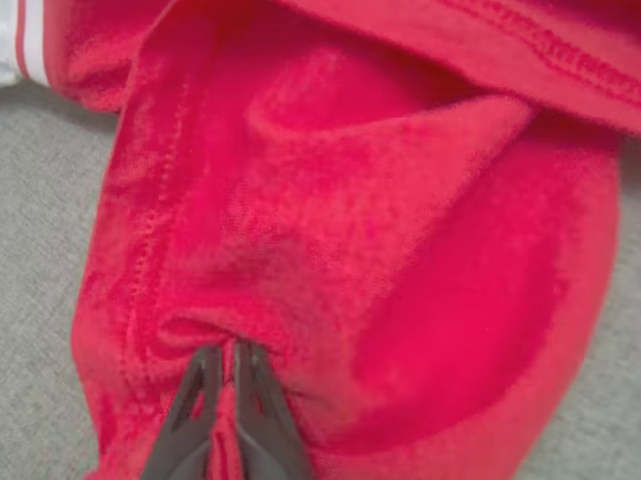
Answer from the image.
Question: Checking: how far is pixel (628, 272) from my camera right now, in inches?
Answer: 4.3 in

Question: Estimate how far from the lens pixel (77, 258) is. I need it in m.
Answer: 0.128 m

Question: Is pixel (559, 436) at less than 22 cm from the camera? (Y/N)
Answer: Y

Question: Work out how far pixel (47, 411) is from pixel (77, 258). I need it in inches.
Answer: 1.8 in

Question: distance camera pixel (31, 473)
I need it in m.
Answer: 0.095 m

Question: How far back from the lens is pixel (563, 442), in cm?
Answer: 9.2 cm

